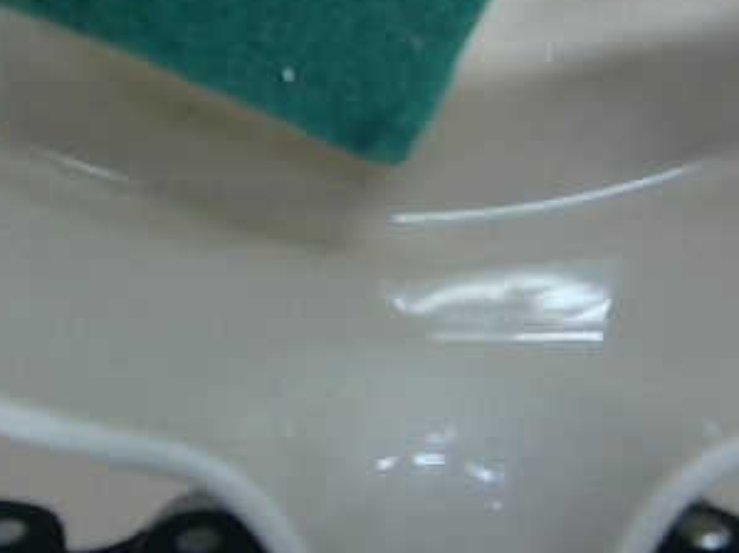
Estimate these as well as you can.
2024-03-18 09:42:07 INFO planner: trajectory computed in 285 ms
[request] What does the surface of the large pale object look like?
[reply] It is smooth and glossy, with bright white reflections on it.
[request] I want to know how far the spot at column 349, row 307 is from the camera. Round it.
[reply] It's roughly 16 cm from the lens.
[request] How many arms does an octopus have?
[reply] An octopus has eight arms.
[request] Range to the spot at pixel column 312, row 519? Round it.
[reply] Somewhere near 12 cm.
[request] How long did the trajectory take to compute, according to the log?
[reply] 285 ms
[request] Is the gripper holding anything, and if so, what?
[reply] Nothing that can be seen
[request] Give me the range from the camera to the spot at pixel column 97, row 265. Round it.
[reply] 16 cm or so.
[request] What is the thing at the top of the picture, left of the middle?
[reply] A green felt-like piece with a corner
